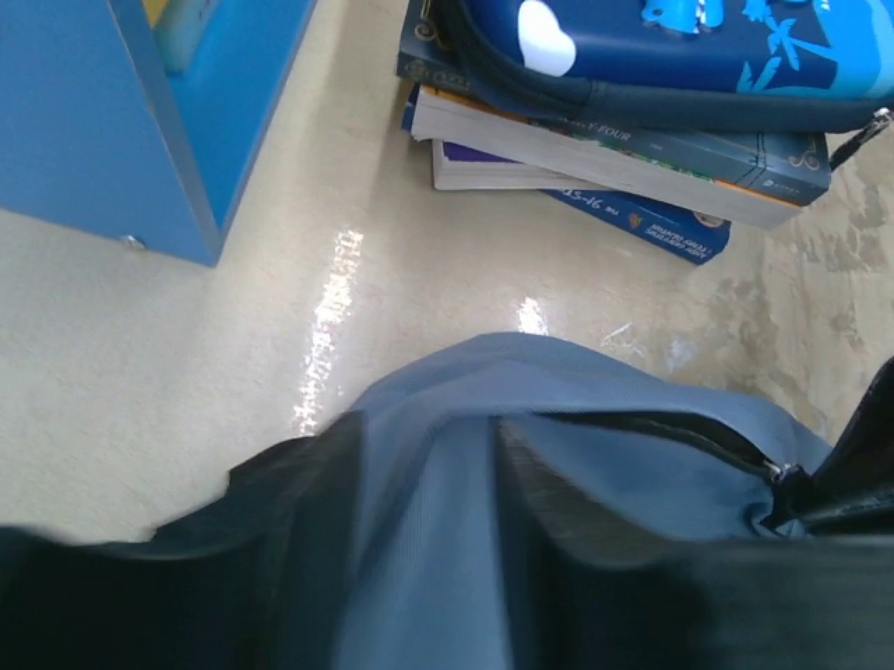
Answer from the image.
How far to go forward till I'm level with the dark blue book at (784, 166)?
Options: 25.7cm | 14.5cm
14.5cm
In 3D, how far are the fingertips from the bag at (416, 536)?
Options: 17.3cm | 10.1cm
10.1cm
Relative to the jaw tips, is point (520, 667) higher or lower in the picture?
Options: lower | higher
lower
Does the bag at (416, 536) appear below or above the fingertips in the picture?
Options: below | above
below
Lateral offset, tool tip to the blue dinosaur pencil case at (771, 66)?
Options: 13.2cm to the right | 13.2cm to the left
13.2cm to the right
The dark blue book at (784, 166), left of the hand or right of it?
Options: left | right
right
